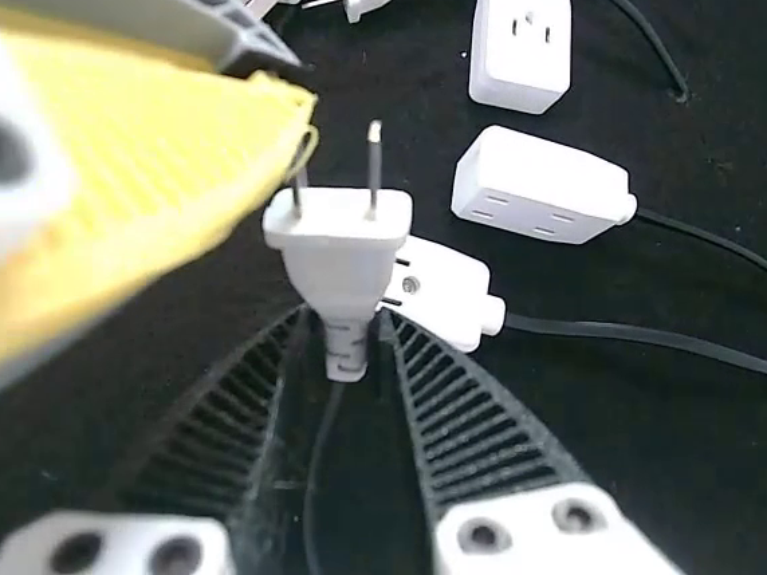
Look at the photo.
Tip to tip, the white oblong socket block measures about six centimetres.
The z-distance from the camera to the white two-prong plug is ten centimetres.
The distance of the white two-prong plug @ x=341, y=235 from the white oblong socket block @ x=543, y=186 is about nine centimetres.
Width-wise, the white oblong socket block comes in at three centimetres.
